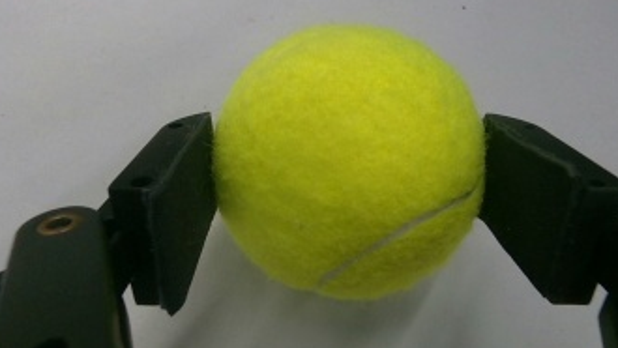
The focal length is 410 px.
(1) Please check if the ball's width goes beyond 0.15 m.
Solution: No.
